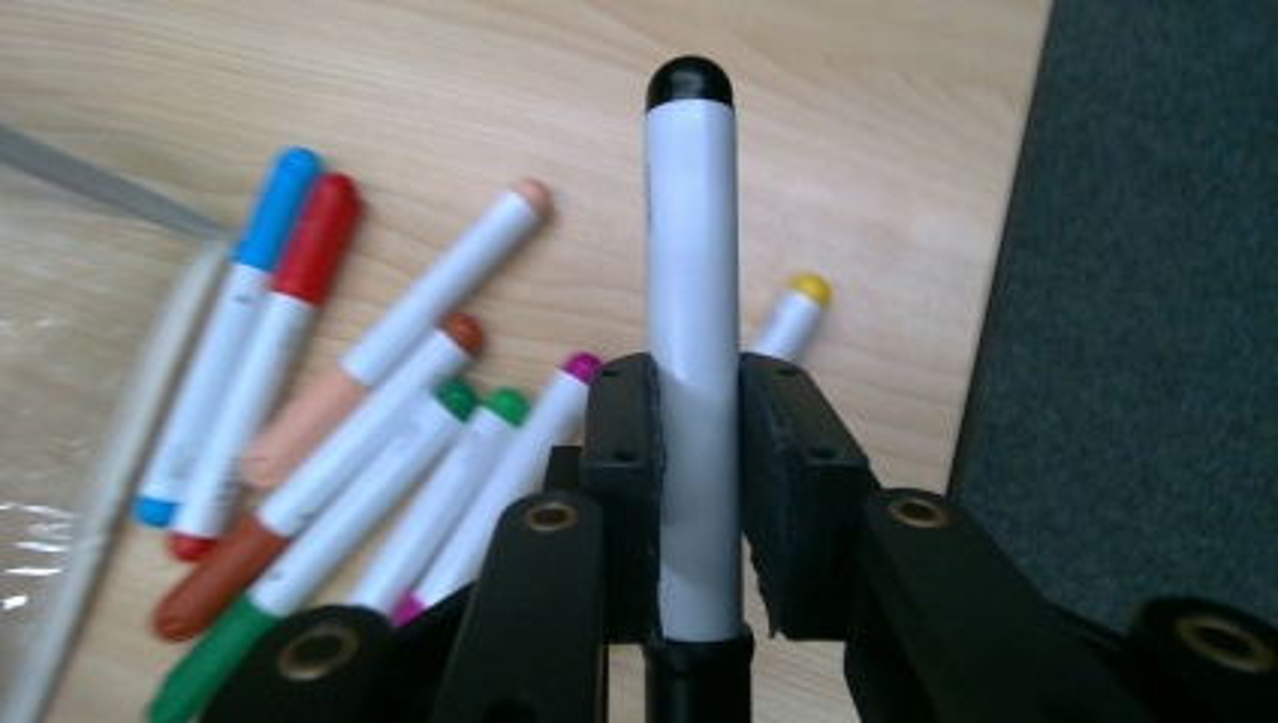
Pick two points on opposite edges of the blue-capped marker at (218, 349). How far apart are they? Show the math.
Actual size ≈ 13.4 cm
Opposite edges: (144, 523), (304, 149)
Size in pixels = √((304 - 144)² + (523 - 149)²) = 407 px
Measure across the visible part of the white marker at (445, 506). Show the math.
Actual size ≈ 1.5 cm
Opposite edges: (420, 488), (459, 516)
Size in pixels = √((459 - 420)² + (516 - 488)²) = 48 px
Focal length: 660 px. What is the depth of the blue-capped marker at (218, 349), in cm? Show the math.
Distance = focal length · actual size / size in pixels = 660 · 13.4 / 407 = 21.7 cm
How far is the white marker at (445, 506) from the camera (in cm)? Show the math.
Distance = focal length · actual size / size in pixels = 660 · 1.5 / 48 = 20.6 cm
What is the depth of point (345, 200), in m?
0.226
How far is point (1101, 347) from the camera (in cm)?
82.8
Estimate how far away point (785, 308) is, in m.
0.213
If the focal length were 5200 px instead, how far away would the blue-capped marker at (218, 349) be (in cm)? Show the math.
Distance = focal length · actual size / size in pixels = 5200 · 13.4 / 407 = 171.2 cm
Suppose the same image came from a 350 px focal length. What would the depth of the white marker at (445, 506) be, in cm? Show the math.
Distance = focal length · actual size / size in pixels = 350 · 1.5 / 48 = 10.9 cm
